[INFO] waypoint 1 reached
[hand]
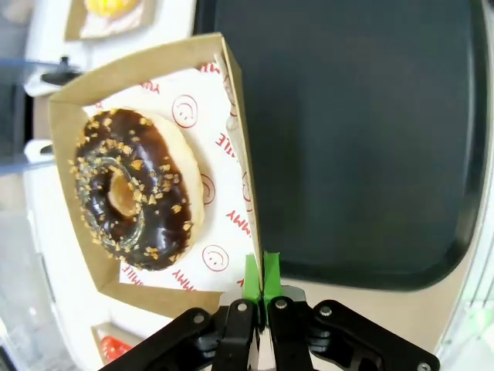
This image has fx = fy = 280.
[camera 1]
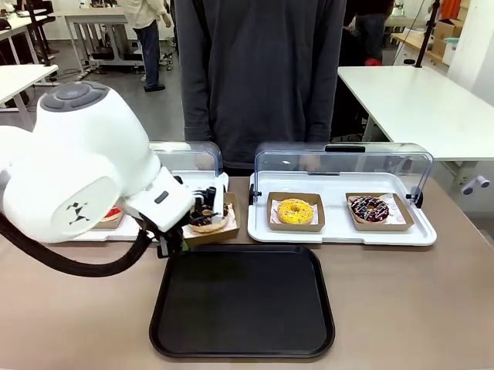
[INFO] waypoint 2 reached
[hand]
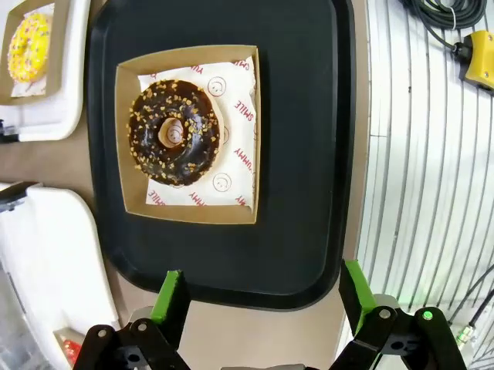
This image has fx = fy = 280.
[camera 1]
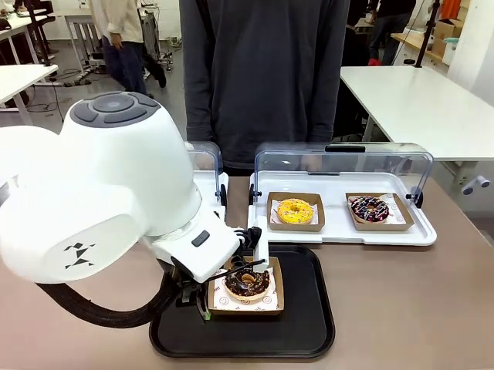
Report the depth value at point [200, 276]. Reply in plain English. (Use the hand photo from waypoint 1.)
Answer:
The camera sees point [200, 276] at a depth of 16.3 cm.
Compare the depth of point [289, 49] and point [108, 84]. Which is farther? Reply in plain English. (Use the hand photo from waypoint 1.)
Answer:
Of point [289, 49] and point [108, 84], the more remote from the camera is point [289, 49].
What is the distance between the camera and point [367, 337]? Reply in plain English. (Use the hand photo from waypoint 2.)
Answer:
The range from the camera to point [367, 337] is 7.4 cm.
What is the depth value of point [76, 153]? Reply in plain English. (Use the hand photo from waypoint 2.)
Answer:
Seen from the camera, point [76, 153] lies at a depth of 29.5 cm.
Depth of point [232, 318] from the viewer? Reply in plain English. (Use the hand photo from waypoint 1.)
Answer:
Point [232, 318] has a depth from the camera of 9.3 cm.
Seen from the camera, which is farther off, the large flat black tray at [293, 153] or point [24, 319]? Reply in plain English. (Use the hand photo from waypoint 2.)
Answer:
Of the large flat black tray at [293, 153] and point [24, 319], the more distant from the viewpoint is point [24, 319].
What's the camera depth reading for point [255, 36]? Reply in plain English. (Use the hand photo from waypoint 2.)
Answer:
The camera's distance to point [255, 36] comes out to 22.2 cm.
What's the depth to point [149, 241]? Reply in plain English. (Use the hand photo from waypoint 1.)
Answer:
Measured from the camera, point [149, 241] is 12.7 cm away.
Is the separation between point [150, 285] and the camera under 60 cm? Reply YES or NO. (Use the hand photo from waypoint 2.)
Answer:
YES
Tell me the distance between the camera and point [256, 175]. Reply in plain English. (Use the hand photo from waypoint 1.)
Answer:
Point [256, 175] lies at roughly 25.0 cm from the camera.
